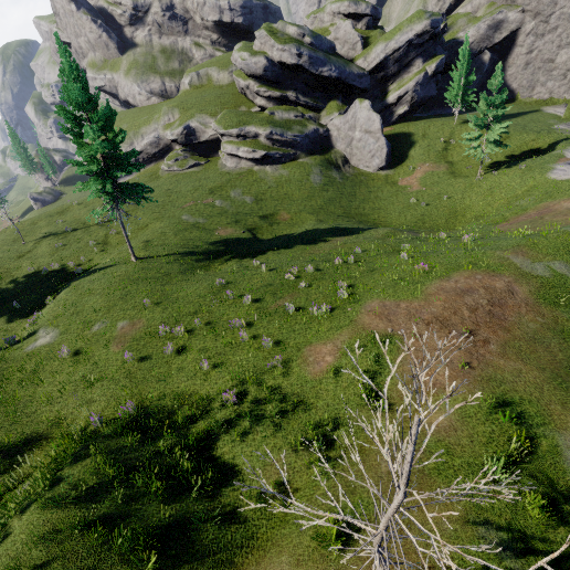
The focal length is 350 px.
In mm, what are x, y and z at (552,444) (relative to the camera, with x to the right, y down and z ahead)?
(7948, 4717, 11347)

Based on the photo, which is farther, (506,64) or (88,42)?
(88,42)

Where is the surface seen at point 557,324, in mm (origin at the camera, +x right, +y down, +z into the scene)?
(11677, 1627, 16109)

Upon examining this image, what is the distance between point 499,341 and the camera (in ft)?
49.4

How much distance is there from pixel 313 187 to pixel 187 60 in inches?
1626

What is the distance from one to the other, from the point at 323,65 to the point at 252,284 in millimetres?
37154

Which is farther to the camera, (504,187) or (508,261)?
(504,187)

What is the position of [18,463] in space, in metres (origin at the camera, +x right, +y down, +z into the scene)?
(-10.85, 7.21, 14.12)

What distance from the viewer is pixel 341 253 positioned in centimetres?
2777

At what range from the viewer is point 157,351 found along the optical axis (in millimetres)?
18217

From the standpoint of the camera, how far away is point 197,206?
38.4 m

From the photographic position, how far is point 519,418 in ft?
39.7

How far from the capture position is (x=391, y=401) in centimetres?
1380

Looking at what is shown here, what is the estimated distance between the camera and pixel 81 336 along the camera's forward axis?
19955 mm

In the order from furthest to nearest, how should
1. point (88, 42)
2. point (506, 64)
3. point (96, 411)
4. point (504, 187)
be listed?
point (88, 42) > point (506, 64) > point (504, 187) > point (96, 411)

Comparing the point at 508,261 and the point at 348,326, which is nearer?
the point at 348,326

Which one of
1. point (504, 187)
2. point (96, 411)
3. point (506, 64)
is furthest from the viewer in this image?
point (506, 64)

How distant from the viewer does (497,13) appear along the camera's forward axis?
164ft

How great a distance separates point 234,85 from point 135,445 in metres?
55.8

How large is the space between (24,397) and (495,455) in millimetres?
19546

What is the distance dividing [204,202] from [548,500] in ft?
119

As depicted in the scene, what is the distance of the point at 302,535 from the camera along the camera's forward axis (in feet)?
32.7

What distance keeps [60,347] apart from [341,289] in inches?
638
